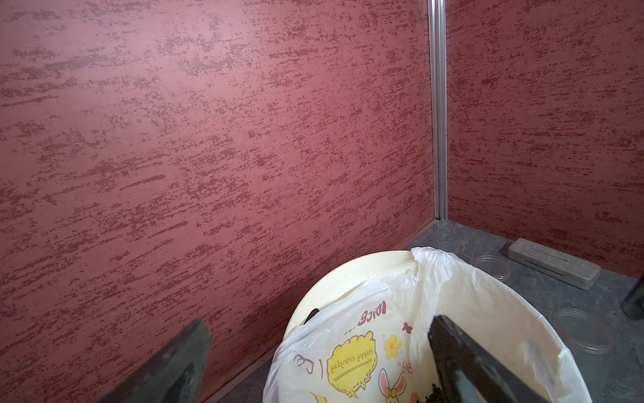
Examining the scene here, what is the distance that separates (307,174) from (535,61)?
0.621 m

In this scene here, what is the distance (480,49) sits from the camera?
634 mm

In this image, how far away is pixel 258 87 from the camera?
43.9 cm

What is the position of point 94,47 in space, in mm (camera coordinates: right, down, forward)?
(-309, -196, 310)

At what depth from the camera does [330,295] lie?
0.327 meters

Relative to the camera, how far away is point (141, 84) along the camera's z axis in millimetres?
344

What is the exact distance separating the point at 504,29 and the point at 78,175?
942 mm

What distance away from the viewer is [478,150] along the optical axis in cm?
73.6

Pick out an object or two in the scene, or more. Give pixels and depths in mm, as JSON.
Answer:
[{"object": "grey case", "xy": [553, 263], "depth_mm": 567}, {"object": "cream bin", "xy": [349, 276], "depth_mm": 342}]

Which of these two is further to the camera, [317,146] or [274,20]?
[317,146]

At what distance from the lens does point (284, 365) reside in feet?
0.760

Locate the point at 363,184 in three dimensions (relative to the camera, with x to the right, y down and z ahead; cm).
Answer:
(12.8, -4.2, 65.8)

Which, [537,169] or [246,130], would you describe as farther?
[537,169]

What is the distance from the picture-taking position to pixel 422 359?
0.371m

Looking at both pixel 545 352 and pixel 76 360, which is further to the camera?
pixel 76 360

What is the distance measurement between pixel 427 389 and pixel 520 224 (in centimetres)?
60.5

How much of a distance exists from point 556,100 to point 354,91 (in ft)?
1.617

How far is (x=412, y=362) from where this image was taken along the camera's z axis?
1.239ft
